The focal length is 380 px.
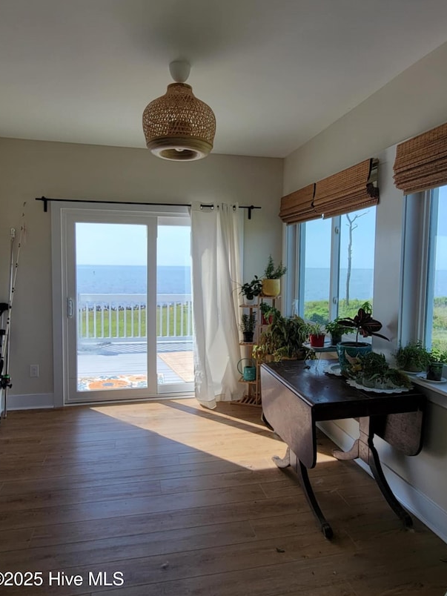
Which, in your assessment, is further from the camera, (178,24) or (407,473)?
(407,473)

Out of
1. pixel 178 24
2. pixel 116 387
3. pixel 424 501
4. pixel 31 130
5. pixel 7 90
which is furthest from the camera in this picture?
pixel 116 387

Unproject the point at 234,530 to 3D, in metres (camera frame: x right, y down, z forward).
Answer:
(0.06, 1.16, 1.93)

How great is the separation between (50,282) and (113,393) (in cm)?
120

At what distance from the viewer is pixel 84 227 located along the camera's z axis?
3.56 m

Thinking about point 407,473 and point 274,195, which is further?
point 274,195

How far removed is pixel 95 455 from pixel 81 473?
0.75ft

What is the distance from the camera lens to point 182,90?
1975 millimetres

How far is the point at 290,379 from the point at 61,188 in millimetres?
2673

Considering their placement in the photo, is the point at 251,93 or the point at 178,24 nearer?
the point at 178,24

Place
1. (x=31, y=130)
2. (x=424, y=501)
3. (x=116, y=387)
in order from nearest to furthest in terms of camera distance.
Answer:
(x=424, y=501)
(x=31, y=130)
(x=116, y=387)

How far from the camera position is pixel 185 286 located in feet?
12.5

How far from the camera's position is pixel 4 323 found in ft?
11.3

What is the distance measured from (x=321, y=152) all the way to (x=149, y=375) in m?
2.57

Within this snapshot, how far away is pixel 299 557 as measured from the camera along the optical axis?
5.75 feet

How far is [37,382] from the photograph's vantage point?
3.55 metres

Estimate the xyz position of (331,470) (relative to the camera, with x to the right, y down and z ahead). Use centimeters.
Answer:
(71, 113, 252)

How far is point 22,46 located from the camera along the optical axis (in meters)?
1.90

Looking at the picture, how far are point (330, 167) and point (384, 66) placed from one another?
93 cm

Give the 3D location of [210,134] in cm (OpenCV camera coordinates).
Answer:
(-7, -89, 206)

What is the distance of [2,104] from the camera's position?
2606 mm

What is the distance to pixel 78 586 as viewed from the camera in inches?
62.9

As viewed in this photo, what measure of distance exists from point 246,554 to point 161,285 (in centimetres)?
247
